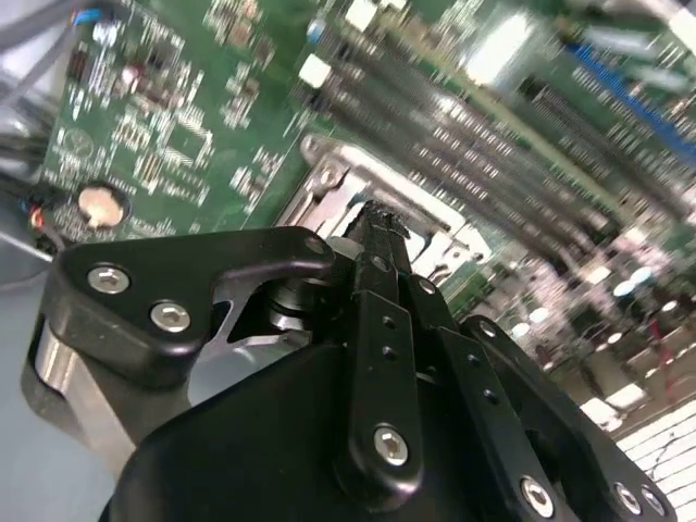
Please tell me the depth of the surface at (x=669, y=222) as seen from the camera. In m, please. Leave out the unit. 0.193
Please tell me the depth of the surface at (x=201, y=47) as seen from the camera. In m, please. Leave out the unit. 0.162
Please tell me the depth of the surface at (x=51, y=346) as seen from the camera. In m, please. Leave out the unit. 0.070
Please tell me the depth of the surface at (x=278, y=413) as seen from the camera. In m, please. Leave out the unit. 0.067
